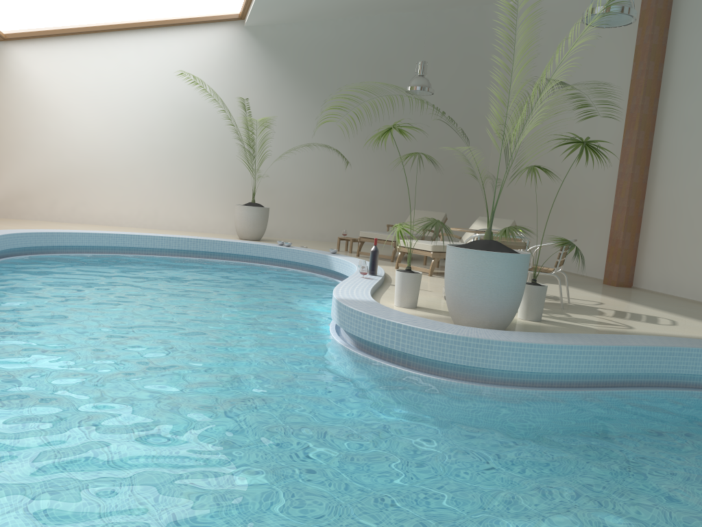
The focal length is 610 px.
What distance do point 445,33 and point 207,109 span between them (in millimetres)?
5387

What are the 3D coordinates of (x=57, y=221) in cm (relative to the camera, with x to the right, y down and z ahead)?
(-559, -80, 1157)

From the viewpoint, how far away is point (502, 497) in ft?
8.43

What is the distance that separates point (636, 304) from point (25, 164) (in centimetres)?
1057

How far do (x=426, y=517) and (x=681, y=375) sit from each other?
10.6ft

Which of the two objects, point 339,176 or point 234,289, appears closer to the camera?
point 234,289

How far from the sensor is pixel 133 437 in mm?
2828

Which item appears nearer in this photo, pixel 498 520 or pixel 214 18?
pixel 498 520

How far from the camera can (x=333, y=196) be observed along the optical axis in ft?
42.5

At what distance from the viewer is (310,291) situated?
7690 mm

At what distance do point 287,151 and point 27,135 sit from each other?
192 inches

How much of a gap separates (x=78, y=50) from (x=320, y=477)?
1113 centimetres

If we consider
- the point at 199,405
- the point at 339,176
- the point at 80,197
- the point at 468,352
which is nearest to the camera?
the point at 199,405

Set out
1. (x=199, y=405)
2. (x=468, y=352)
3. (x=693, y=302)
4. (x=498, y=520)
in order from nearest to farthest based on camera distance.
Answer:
(x=498, y=520)
(x=199, y=405)
(x=468, y=352)
(x=693, y=302)

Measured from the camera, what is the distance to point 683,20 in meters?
8.64

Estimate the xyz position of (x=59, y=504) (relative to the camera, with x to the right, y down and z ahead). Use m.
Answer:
(-1.05, 0.87, 2.20)

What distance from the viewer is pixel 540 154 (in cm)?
1189

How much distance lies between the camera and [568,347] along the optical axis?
4.21m

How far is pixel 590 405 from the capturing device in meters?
3.97

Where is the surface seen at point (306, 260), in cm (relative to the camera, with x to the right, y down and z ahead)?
(-71, -5, 955)

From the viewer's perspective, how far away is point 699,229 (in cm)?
816

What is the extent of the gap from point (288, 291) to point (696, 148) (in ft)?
19.2

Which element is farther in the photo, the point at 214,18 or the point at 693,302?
the point at 214,18
